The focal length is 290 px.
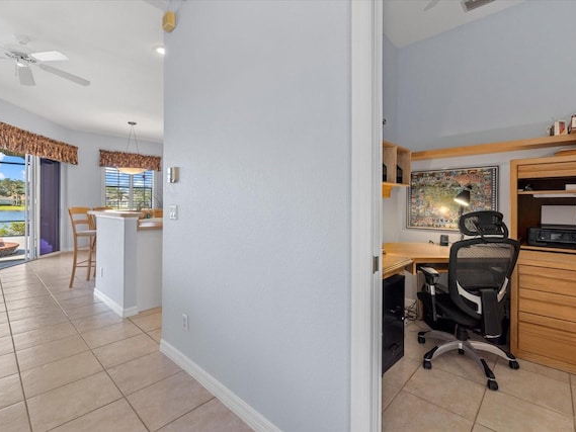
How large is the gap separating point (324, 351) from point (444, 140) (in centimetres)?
281

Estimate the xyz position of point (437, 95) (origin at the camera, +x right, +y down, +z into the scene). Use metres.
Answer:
(1.65, -1.32, 3.10)

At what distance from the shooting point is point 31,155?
5.41 m

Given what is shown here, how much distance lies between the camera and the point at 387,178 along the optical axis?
2665mm

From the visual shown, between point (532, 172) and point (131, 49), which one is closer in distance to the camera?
point (532, 172)

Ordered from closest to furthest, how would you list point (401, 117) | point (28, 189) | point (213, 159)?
point (213, 159)
point (401, 117)
point (28, 189)

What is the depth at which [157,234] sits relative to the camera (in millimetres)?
3154

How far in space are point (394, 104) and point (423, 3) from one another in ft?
3.21

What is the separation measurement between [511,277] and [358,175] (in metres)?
1.94

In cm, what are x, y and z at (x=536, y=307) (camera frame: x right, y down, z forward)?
(185, 68, 208)

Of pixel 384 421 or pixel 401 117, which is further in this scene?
pixel 401 117

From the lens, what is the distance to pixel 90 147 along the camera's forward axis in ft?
22.6

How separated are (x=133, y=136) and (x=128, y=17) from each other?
5.23 metres

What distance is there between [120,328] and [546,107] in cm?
433

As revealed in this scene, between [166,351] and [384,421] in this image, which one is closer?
[384,421]

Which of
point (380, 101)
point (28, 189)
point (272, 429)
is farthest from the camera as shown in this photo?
point (28, 189)

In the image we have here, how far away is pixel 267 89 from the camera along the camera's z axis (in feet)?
4.60

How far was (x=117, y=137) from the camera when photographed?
7335 mm

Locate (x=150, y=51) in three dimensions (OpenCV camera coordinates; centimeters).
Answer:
(-153, -184, 325)

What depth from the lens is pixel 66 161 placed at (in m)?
6.23

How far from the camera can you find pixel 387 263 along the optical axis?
1991mm

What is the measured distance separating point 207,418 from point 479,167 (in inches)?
121

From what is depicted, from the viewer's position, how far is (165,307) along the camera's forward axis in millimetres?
2216
